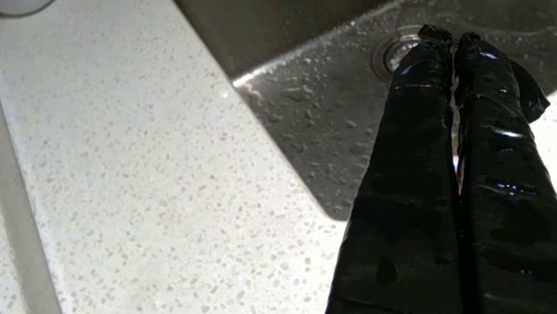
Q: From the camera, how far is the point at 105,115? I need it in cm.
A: 45.9 centimetres
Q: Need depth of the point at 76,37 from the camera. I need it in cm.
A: 52.3 centimetres
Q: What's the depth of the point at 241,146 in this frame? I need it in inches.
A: 16.1 inches
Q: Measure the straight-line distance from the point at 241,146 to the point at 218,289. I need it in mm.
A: 101 millimetres
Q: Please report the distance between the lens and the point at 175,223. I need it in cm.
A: 38.6 centimetres
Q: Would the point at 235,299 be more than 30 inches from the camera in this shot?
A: no
